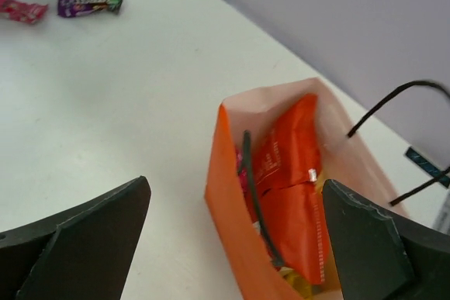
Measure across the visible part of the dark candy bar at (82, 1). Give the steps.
Actual size: about 12.4 cm
Opposite edges: (58, 3), (121, 0)
Apparent size = sqrt((121 - 58)^2 + (3 - 0)^2) = 63 px
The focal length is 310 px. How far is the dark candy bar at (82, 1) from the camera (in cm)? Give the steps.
Distance = focal length * actual size / apparent size = 310 * 12.4 / 63 = 61.0 cm
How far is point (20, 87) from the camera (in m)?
0.534
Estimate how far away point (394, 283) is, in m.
0.078
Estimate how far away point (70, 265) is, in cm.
8.4
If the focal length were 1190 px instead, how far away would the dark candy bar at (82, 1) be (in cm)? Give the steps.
Distance = focal length * actual size / apparent size = 1190 * 12.4 / 63 = 234.2 cm
